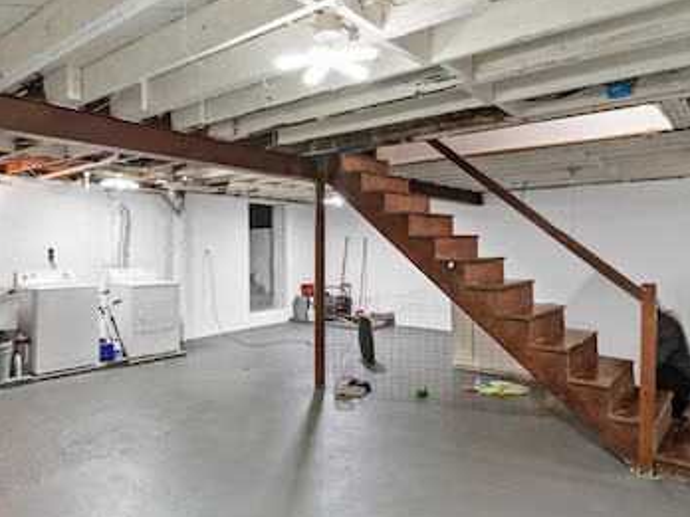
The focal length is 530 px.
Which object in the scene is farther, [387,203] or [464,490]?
[387,203]

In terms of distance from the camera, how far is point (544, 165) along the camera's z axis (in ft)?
18.8

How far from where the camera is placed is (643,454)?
3410 millimetres

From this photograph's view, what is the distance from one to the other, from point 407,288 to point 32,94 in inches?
278

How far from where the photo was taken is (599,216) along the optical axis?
7.47m

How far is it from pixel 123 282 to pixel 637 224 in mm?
6526

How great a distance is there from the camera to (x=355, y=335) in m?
7.94

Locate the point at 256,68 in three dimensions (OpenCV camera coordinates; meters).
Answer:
(-0.43, -0.89, 2.43)

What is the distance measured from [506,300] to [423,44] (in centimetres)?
225

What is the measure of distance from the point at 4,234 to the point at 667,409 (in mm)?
6303

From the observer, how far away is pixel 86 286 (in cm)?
564

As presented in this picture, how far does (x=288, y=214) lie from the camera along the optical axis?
381 inches

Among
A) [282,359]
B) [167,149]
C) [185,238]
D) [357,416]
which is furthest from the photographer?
[185,238]

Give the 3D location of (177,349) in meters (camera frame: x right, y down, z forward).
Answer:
(-2.15, 1.15, 6.49)

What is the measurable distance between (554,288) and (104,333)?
6086mm

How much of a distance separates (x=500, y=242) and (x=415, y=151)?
336 centimetres

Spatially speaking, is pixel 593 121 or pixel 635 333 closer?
pixel 593 121

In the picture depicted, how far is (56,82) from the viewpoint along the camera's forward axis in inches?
104

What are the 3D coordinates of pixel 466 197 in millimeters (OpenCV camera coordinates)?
(1693, -893, 7885)

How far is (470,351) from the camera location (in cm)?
579

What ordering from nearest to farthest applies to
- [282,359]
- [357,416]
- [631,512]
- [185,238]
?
1. [631,512]
2. [357,416]
3. [282,359]
4. [185,238]

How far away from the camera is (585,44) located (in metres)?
2.32

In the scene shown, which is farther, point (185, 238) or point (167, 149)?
point (185, 238)
